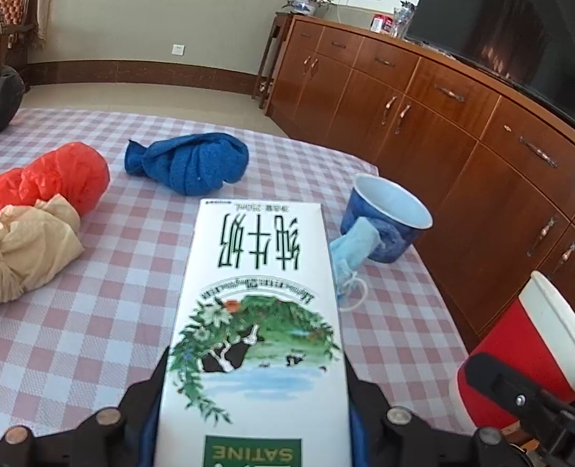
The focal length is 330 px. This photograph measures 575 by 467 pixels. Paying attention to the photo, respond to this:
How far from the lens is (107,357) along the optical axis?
0.143 meters

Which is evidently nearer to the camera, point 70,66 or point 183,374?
point 183,374

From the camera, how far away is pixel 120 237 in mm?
217

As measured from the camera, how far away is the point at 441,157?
993 millimetres

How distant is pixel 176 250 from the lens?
22.6 centimetres

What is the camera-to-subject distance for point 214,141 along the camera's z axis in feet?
0.895

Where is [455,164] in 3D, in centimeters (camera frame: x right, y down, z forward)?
(54.9, -23.5, 94.2)

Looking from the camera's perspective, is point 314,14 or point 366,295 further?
point 314,14

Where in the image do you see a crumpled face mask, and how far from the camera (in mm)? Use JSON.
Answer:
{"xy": [349, 255], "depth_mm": 231}

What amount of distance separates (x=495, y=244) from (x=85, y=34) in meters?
2.711

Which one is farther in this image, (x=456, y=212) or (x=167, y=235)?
(x=456, y=212)

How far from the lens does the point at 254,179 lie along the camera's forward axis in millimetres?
346

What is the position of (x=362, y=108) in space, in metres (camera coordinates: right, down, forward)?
(0.336, -0.556, 1.337)

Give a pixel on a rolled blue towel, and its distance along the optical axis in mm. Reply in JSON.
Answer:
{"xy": [192, 162], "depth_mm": 267}

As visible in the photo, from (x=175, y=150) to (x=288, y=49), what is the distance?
1989 millimetres

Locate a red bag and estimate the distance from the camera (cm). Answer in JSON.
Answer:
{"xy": [49, 180], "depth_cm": 16.7}

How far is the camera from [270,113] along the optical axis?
214.6 centimetres

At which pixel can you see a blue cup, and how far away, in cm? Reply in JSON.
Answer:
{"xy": [389, 223], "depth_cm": 26.7}

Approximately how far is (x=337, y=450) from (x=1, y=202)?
0.230 metres

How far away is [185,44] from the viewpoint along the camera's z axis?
2118mm

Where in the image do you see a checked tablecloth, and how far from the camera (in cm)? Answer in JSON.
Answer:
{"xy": [59, 350], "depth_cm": 13.4}

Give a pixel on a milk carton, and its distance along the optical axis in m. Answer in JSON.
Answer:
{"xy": [256, 366], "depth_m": 0.086}
